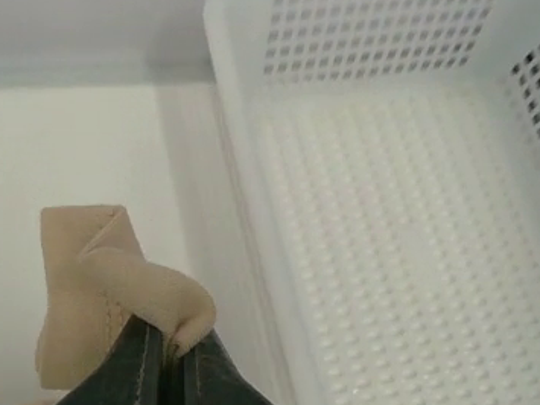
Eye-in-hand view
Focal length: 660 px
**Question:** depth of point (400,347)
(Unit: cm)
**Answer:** 44.0 cm.

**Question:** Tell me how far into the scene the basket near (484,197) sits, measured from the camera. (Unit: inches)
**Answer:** 19.9 in.

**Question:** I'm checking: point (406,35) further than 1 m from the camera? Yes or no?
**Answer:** No.

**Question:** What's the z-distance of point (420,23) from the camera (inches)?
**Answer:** 19.6 in.

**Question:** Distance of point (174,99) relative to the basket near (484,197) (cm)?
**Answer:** 23.9 cm.

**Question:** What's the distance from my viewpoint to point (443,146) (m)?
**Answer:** 0.518 m.

